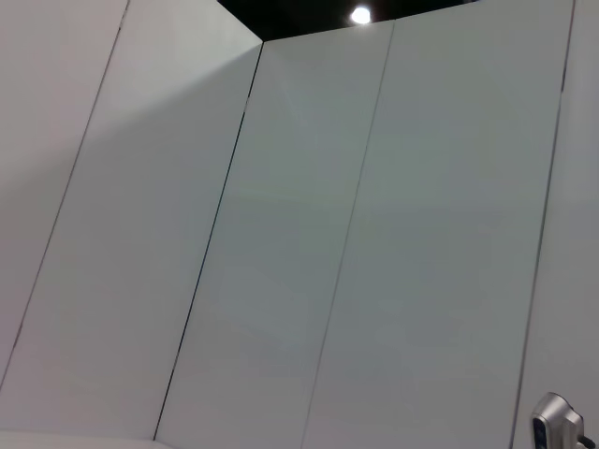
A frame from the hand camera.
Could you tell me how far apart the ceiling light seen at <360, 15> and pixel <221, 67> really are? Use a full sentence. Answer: The ceiling light seen at <360, 15> and pixel <221, 67> are 257.0 centimeters apart.
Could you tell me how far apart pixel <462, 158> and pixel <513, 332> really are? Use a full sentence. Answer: Pixel <462, 158> and pixel <513, 332> are 34.4 centimeters apart.
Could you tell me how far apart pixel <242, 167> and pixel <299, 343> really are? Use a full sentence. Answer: Pixel <242, 167> and pixel <299, 343> are 48.9 centimeters apart.
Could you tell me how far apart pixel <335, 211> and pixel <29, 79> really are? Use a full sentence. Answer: Pixel <335, 211> and pixel <29, 79> are 65.4 centimeters apart.
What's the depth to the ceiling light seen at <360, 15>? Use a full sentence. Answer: Along the camera's viewing axis, the ceiling light seen at <360, 15> is 372.5 centimeters out.
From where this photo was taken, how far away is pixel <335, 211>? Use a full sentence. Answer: Pixel <335, 211> is at a depth of 123.2 centimeters.
